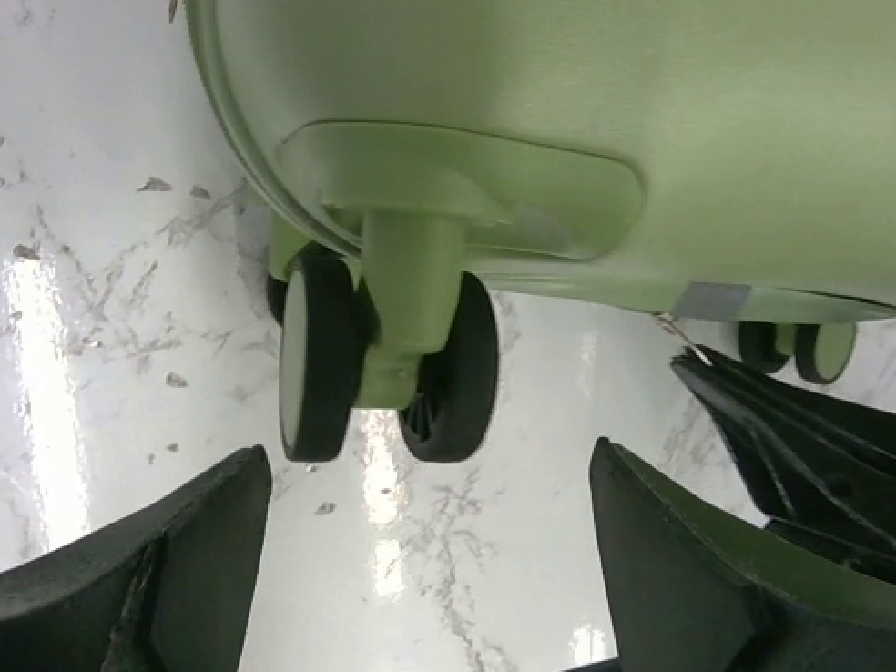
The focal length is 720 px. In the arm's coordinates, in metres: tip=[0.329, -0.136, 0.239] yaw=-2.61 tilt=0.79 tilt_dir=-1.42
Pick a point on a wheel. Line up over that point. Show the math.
Wheel: at (445, 423)
Spot straight below the gripper: (371, 418)
Error right in the picture: about 0.016 m
Error up in the picture: about 0.000 m
Picture right, in the arm's axes = (cos(yaw), sin(yaw)) = (cos(-2.61), sin(-2.61)) = (-0.862, -0.507)
Picture up, in the arm's axes = (-sin(yaw), cos(yaw)) = (0.507, -0.862)
Move = error right * picture right + error up * picture up = 0.016 * (-0.862, -0.507) + 0.000 * (0.507, -0.862) = (-0.014, -0.008) m
Target = tip + move = (0.329, -0.136) + (-0.014, -0.008) = (0.315, -0.144) m
Length of the move = sqrt((-0.014)^2 + (-0.008)^2) = 0.016 m
Lined up to begin with (within 0.02 m)? 0.016 < 0.02, so yes
